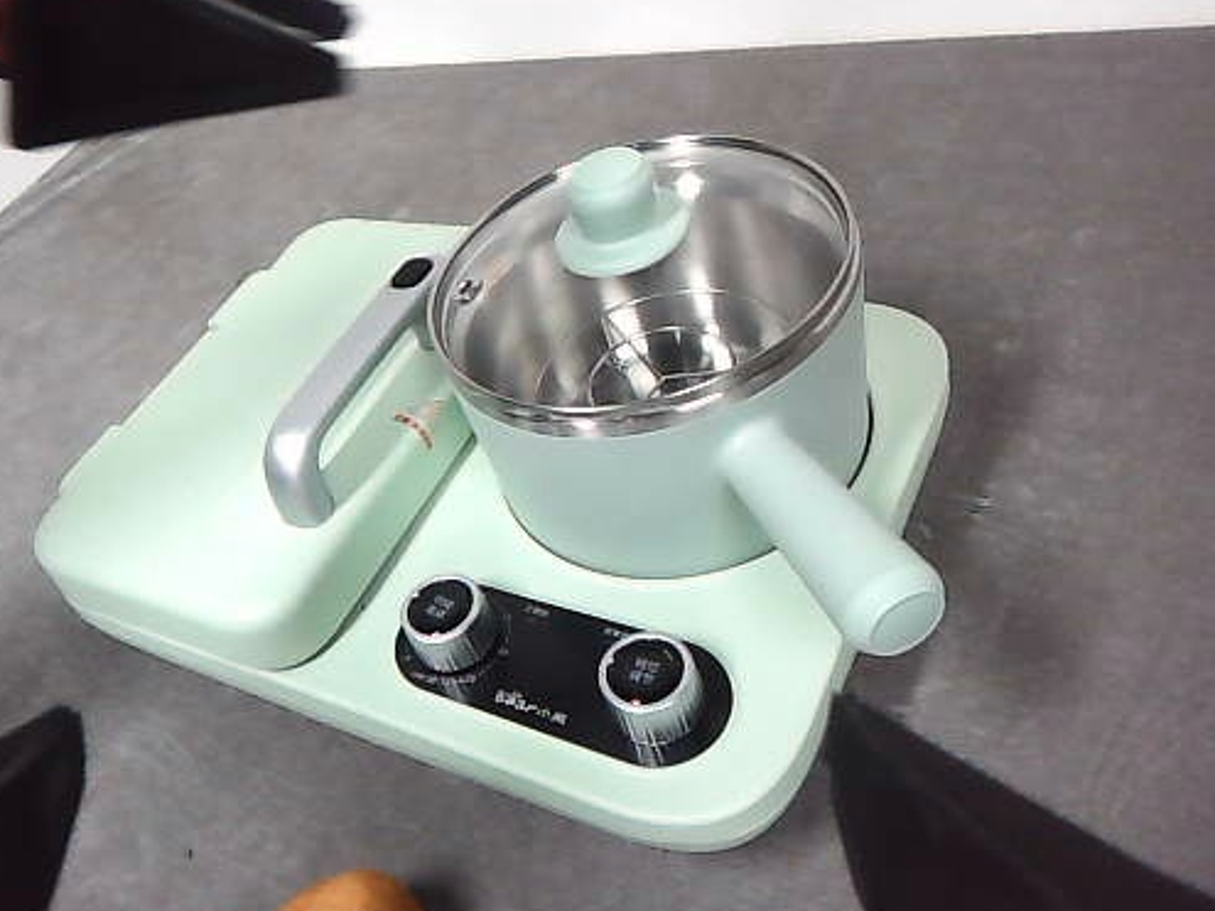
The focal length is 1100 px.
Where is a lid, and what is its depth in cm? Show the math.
Pixel: (661, 278)
Edge pixels: (444, 355), (848, 209)
Span in the image = sqrt((848 - 444)^2 + (355 - 209)^2) = 430 px
Physical span: about 15.0 cm
Distance = focal length * physical span / span in the image = 1100 * 15.0 / 430 = 38.4 cm
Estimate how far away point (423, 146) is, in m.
0.834
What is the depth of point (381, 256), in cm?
57.3
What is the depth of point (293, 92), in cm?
32.9
